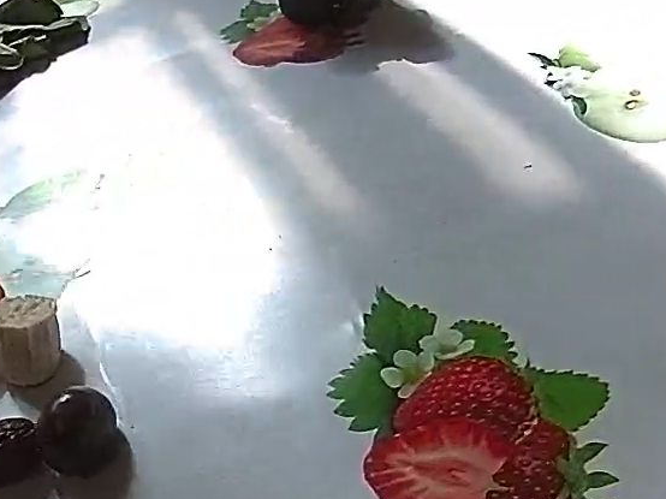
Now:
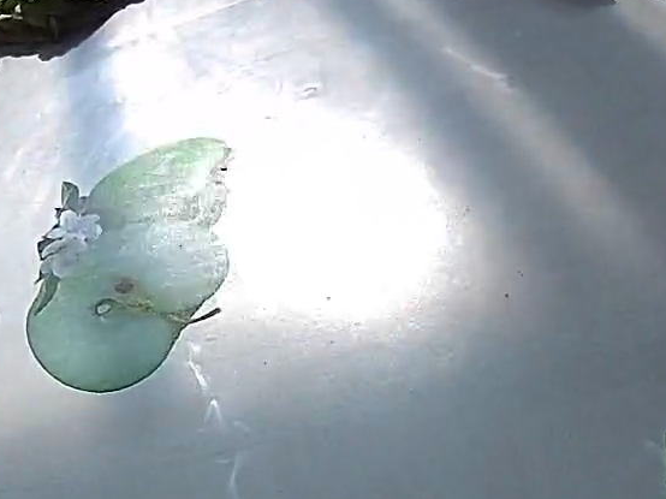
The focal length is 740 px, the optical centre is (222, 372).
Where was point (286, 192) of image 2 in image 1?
[139, 200]
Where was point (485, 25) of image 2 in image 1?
[284, 89]
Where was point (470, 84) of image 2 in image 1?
[266, 129]
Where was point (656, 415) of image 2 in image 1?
[359, 305]
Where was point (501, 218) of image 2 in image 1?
[274, 208]
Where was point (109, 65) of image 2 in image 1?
[17, 118]
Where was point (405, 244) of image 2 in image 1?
[212, 226]
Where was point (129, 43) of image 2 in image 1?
[32, 103]
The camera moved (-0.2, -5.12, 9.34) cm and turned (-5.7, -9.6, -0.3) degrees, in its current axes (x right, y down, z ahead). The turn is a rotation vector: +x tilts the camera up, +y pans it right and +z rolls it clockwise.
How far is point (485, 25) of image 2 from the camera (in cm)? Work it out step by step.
Same point in image 1: (284, 89)
Lens distortion: too large to triangulate
Estimated depth ≈ 20.3 cm
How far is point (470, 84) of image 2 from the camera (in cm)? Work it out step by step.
Same point in image 1: (266, 129)
Lens distortion: too large to triangulate
Estimated depth ≈ 19.1 cm
